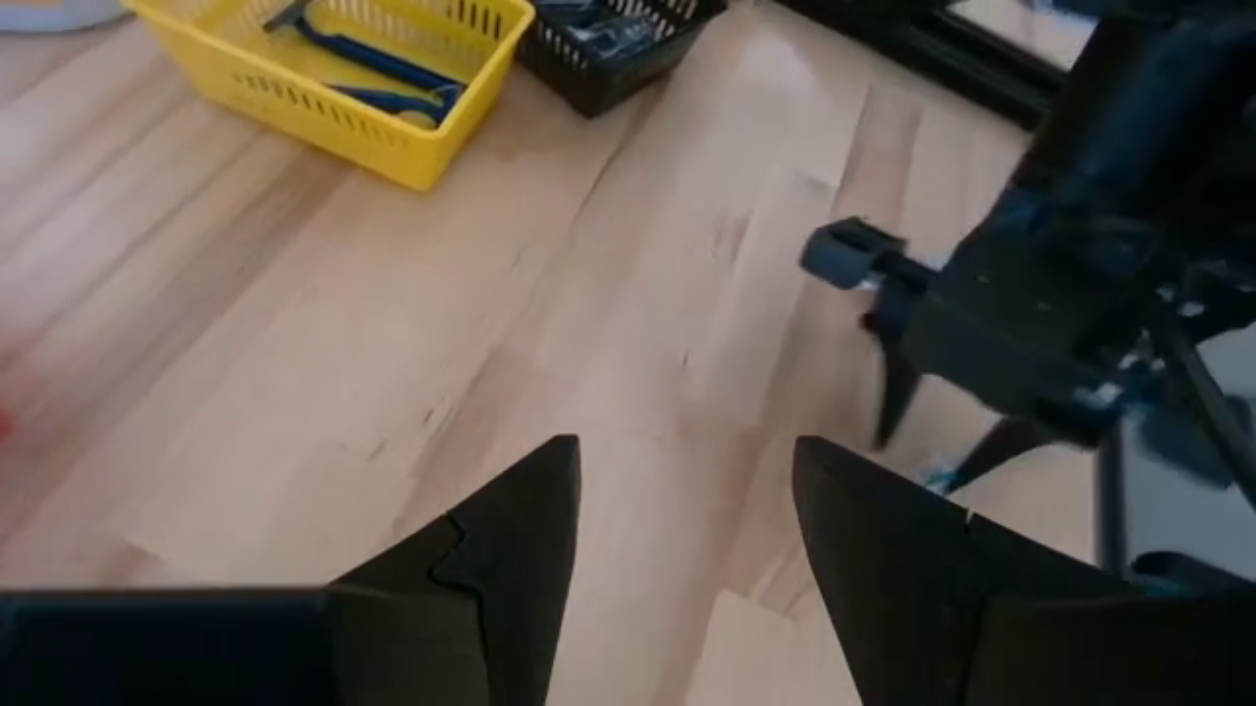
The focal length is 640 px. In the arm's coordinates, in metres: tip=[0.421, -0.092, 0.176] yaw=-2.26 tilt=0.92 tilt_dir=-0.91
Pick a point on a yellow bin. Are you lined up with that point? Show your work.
Yellow bin: at (263, 71)
Spot straight below the gripper: (539, 624)
Offset right in the image ≈ -0.147 m
Offset up in the image ≈ 0.211 m
Image right, in the arm's axes = (cos(yaw), sin(yaw)) = (cos(-2.26), sin(-2.26)) = (-0.636, -0.772)
Image up, in the arm's axes = (-sin(yaw), cos(yaw)) = (0.772, -0.636)
Move = offset right × image right + offset up × image up = -0.147 × (-0.636, -0.772) + 0.211 × (0.772, -0.636) = (0.256, -0.021) m
New position = tip + move = (0.421, -0.092) + (0.256, -0.021) = (0.677, -0.113) m
Distance to move = √(0.256² + (-0.021)²) = 0.257 m
Lined up (within 0.02 m)? 0.257 ≥ 0.02, so no
